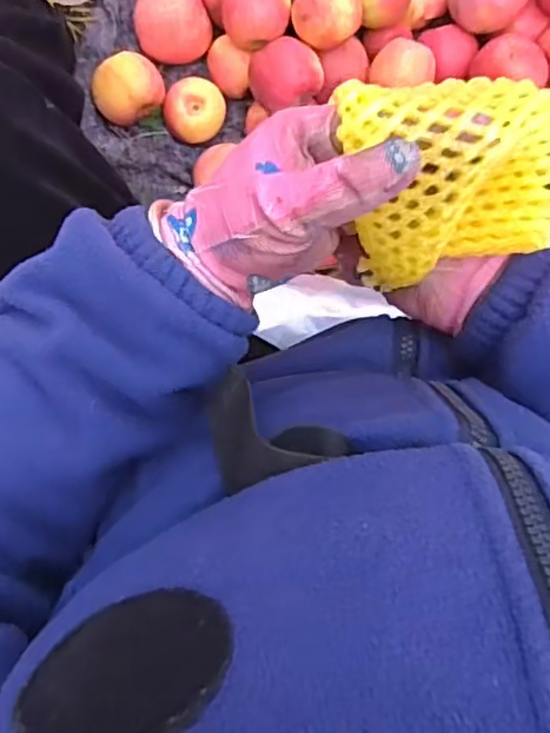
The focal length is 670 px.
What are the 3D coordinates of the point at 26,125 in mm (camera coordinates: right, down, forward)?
(-157, -153, 401)

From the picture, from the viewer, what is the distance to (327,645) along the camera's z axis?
0.160 m

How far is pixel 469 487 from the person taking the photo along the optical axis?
0.667ft

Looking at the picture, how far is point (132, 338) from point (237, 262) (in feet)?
0.177

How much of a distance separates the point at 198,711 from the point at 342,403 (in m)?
0.159

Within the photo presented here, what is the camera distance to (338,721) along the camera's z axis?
148mm

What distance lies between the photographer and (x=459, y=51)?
74.0cm

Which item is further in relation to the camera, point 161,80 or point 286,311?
point 161,80

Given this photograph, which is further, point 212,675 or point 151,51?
point 151,51

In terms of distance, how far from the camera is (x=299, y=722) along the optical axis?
14.6cm

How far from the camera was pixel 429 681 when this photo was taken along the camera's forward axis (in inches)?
6.25

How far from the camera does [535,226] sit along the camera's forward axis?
0.285m

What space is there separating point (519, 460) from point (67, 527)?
183 mm

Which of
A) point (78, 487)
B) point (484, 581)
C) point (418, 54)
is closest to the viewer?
point (484, 581)

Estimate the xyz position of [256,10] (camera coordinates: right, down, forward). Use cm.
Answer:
(-2.0, -37.5, 66.9)

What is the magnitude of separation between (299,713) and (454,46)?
761 mm

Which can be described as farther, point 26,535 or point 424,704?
point 26,535

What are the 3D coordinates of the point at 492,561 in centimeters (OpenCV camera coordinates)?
(5.5, 4.9, 18.2)

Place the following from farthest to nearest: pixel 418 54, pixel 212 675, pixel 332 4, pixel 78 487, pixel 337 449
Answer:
pixel 418 54
pixel 332 4
pixel 78 487
pixel 337 449
pixel 212 675

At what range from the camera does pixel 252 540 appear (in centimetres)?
19.6

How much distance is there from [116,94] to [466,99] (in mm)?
550

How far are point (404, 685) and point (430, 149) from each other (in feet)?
0.577

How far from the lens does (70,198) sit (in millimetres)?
402
